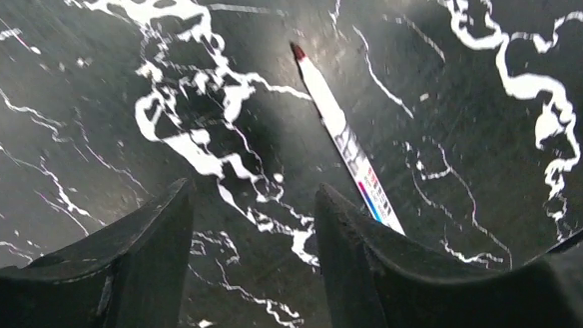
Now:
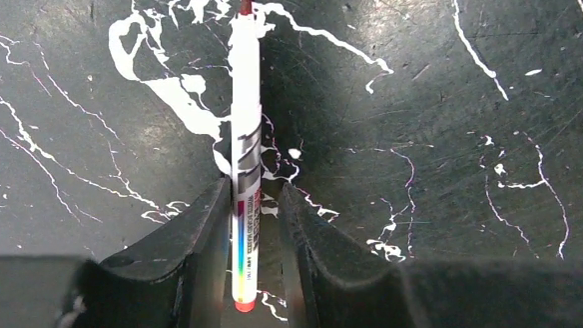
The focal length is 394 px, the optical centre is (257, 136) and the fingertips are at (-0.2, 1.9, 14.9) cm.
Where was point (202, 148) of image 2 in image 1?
[209, 185]
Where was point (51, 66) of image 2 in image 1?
[90, 139]
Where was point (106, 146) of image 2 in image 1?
[133, 196]
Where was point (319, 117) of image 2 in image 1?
[293, 147]
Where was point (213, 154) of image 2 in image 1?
[218, 188]
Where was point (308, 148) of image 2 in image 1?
[288, 172]
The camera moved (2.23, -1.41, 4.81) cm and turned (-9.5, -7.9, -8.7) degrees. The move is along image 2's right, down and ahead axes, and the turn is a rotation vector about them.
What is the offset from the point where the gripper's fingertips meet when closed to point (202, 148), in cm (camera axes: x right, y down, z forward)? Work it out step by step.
In image 1: (209, 185)
Lens distortion: small
Without the rotation = (209, 185) rotated by (9.5, 7.9, 8.7) degrees = (262, 116)
Parallax in x = 262 - 202 = 60 px
Pixels from centre = 262 - 257 = 5 px
Depth = (focal length * move right - pixels from centre * move ahead) / parallax = (394 * 2.23 - 5 * 4.81) / 60 = (878.62 - 24.05) / 60 = 854.57 / 60 = 14.2 cm
Right of the camera = (x - centre x) * depth / focal length = (202 - 257) * 14.2 / 394 = -2.0 cm
Down from the camera = (y - centre y) * depth / focal length = (148 - 136) * 14.2 / 394 = 0.4 cm
From the fingertips = (right, down, depth) - fingertips = (-2.0, 0.4, 14.2) - (-0.2, 1.9, 14.9) = (-1.8, -1.5, -0.7) cm
Between the fingers? maybe
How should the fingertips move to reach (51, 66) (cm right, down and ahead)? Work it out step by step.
In image 1: (90, 139)
Lens distortion: small
Without the rotation = (90, 139) rotated by (9.5, 7.9, 8.7) degrees = (155, 54)
Parallax in x = 155 - 51 = 104 px
Pixels from centre = 155 - 257 = -102 px
Depth = (focal length * move right - pixels from centre * move ahead) / parallax = (394 * 2.23 - (-102) * 4.81) / 104 = (878.62 - (-490.62)) / 104 = 1369.24 / 104 = 13.2 cm
Right of the camera = (x - centre x) * depth / focal length = (51 - 257) * 13.2 / 394 = -6.9 cm
Down from the camera = (y - centre y) * depth / focal length = (66 - 136) * 13.2 / 394 = -2.3 cm
From the fingertips = (right, down, depth) - fingertips = (-6.9, -2.3, 13.2) - (-0.2, 1.9, 14.9) = (-6.7, -4.2, -1.7) cm
Between the fingers? no
